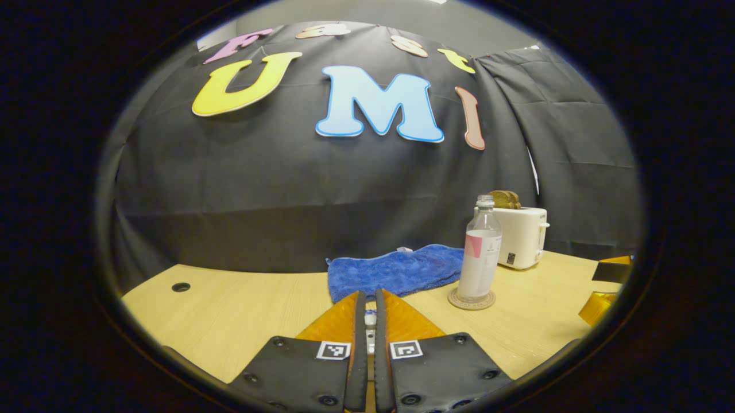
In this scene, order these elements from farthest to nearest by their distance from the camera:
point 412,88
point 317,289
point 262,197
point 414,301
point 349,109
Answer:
point 412,88, point 349,109, point 262,197, point 317,289, point 414,301

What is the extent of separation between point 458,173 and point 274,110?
58.5cm

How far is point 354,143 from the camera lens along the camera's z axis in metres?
0.438

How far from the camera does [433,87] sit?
1.589ft

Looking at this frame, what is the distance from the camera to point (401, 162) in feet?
1.544

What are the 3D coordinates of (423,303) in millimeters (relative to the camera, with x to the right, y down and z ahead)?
(100, 183, 278)

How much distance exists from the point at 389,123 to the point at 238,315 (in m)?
0.607

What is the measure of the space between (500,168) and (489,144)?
0.120 metres

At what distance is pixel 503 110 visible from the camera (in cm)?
57.6

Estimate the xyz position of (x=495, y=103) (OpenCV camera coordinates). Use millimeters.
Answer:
(620, -598, 564)

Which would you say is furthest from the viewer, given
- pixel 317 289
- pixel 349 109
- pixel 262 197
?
pixel 349 109

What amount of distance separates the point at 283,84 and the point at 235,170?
33.1 centimetres

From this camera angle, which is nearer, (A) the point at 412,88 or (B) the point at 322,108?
(B) the point at 322,108

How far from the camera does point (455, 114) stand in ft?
1.667

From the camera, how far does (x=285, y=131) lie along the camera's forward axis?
392mm

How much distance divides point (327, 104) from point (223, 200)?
1.305 ft

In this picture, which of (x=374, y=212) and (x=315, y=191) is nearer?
(x=315, y=191)

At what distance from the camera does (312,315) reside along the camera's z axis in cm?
24.8

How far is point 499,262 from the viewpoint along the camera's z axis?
38.1 centimetres

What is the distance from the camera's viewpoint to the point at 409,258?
1.475ft

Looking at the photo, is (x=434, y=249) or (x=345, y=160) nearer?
(x=345, y=160)

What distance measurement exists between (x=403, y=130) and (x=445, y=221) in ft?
1.086

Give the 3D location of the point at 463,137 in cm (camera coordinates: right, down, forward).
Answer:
(32.9, -29.1, 52.0)
